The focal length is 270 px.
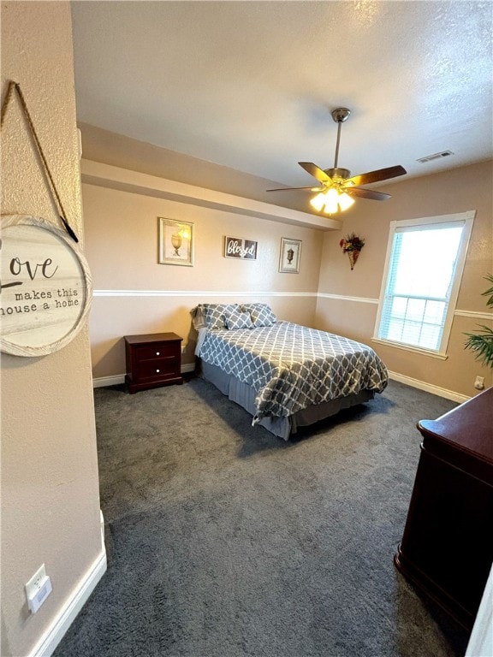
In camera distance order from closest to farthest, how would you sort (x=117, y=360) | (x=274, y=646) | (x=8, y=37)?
(x=8, y=37)
(x=274, y=646)
(x=117, y=360)

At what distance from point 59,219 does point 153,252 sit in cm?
253

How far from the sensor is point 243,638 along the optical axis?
1.06 meters

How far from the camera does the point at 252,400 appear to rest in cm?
259

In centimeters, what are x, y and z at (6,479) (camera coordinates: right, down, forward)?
(-70, 44, 78)

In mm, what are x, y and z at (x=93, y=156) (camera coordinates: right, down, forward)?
(-1525, -1721, 2672)

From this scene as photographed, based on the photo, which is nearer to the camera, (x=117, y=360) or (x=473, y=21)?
(x=473, y=21)

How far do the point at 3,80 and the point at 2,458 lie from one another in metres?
1.01

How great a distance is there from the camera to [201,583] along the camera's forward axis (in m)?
1.24

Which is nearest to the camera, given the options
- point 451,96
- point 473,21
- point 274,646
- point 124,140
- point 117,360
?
point 274,646

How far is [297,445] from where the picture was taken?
2285mm

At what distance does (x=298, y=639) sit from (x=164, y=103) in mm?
3352

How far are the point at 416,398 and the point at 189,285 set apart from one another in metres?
3.20

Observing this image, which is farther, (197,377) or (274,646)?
(197,377)

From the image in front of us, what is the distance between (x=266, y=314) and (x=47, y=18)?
3239 millimetres

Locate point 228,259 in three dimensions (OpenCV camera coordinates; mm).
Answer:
(-252, -991, 3850)

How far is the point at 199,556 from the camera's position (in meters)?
1.35

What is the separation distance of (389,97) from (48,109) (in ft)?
7.48

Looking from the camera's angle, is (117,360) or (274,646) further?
(117,360)

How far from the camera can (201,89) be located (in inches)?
78.0

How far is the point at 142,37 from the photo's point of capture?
1.58 meters

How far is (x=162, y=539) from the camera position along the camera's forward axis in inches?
56.0

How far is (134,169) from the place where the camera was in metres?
2.90
